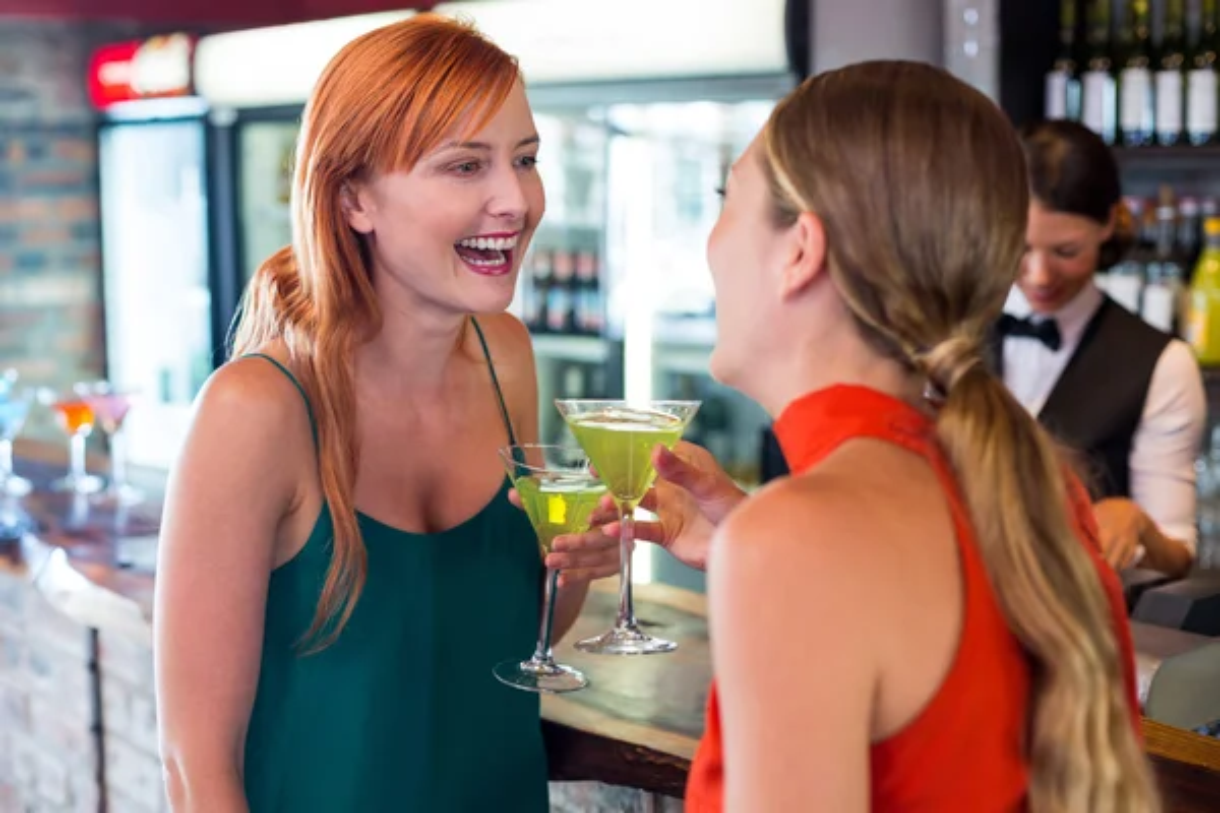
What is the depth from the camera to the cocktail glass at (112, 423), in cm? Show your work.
Edge pixels: (97, 381), (137, 503)
Actual span parallel to the image plane ≈ 32.1 cm
Span in the image = √((137 - 97)² + (503 - 381)²) = 128 px
Focal length ≈ 1470 px
Depth = focal length · actual span / span in the image = 1470 · 32.1 / 128 = 368.6 cm
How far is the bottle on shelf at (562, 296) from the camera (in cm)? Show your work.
Edge pixels: (563, 249), (558, 332)
Actual span parallel to the image plane ≈ 29.6 cm
Span in the image = √((563 - 558)² + (332 - 249)²) = 83 px
Depth = focal length · actual span / span in the image = 1470 · 29.6 / 83 = 524.2 cm
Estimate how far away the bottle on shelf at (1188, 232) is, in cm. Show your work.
Edge pixels: (1191, 195), (1189, 279)
Actual span parallel to the image plane ≈ 23.3 cm
Span in the image = √((1191 - 1189)² + (279 - 195)²) = 84 px
Depth = focal length · actual span / span in the image = 1470 · 23.3 / 84 = 407.8 cm
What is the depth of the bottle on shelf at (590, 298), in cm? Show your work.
Edge pixels: (587, 251), (589, 334)
Actual span parallel to the image plane ≈ 29.7 cm
Span in the image = √((589 - 587)² + (334 - 251)²) = 83 px
Depth = focal length · actual span / span in the image = 1470 · 29.7 / 83 = 526.0 cm
